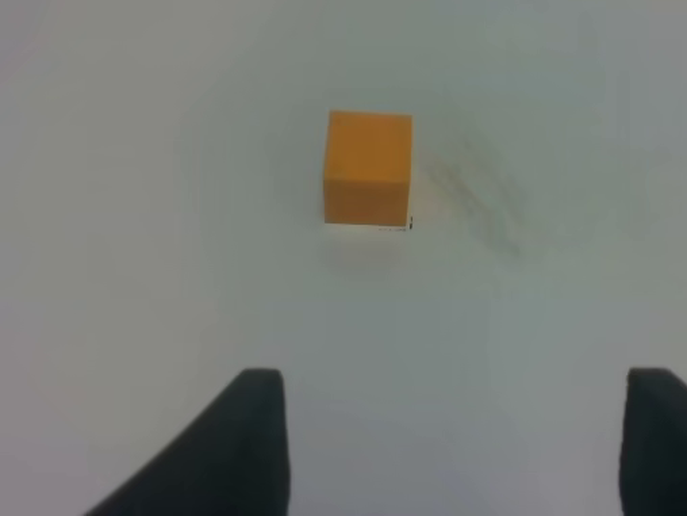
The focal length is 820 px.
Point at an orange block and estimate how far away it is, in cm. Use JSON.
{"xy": [368, 157], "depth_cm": 38.3}
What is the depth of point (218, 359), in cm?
37.3
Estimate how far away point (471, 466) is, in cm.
35.3
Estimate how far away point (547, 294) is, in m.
0.399
